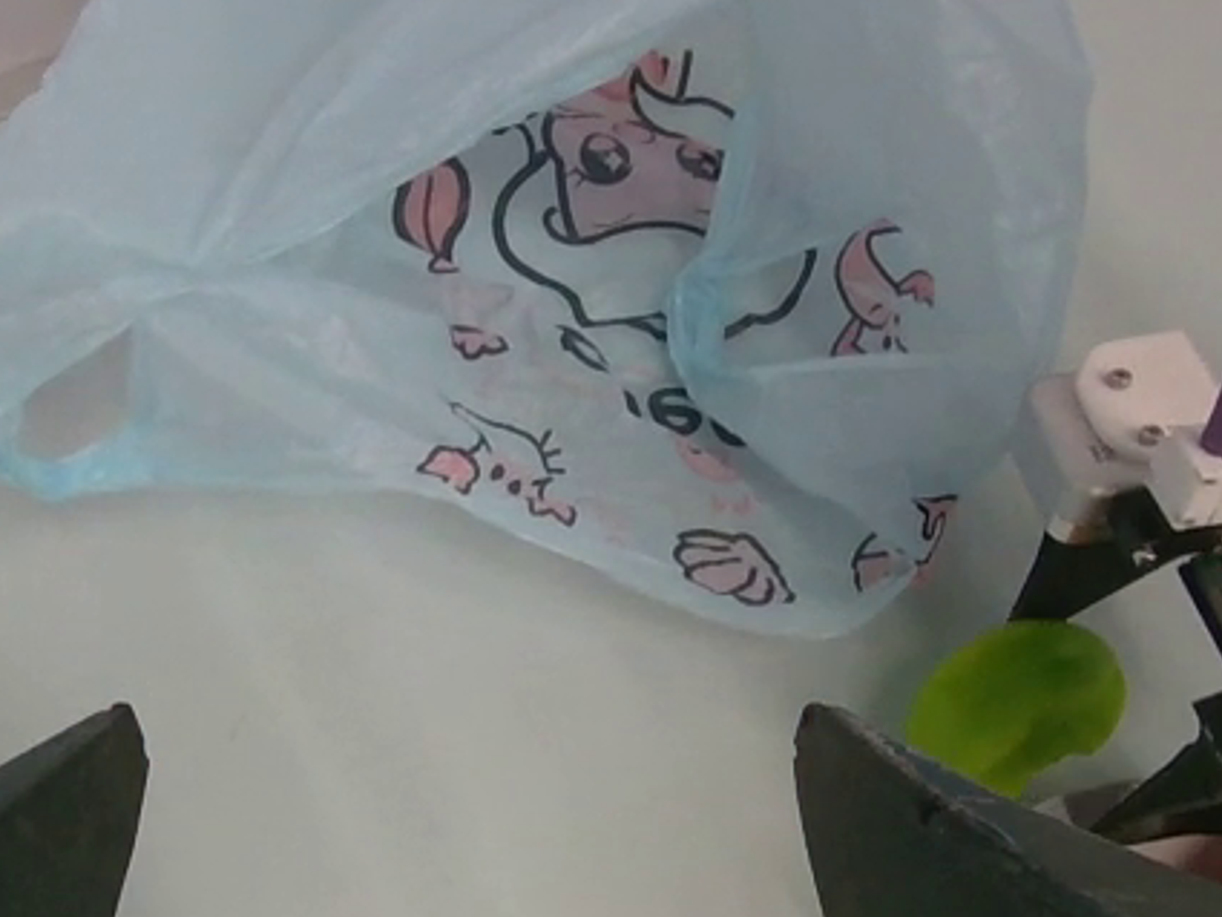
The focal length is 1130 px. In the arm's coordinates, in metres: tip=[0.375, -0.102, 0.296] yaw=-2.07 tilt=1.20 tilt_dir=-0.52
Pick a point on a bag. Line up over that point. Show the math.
Bag: at (636, 234)
Where the gripper would land: (432, 890)
Offset right in the image: about 0.086 m
Offset up in the image: about 0.278 m
Image right, in the arm's axes = (cos(yaw), sin(yaw)) = (cos(-2.07), sin(-2.07)) = (-0.479, -0.878)
Image up, in the arm's axes = (-sin(yaw), cos(yaw)) = (0.878, -0.479)
Move = offset right * image right + offset up * image up = 0.086 * (-0.479, -0.878) + 0.278 * (0.878, -0.479) = (0.203, -0.209) m
Target = tip + move = (0.375, -0.102) + (0.203, -0.209) = (0.578, -0.311) m
Distance to move = sqrt(0.203^2 + (-0.209)^2) = 0.291 m
Lined up to begin with (within 0.02 m)? 0.291 >= 0.02, so no
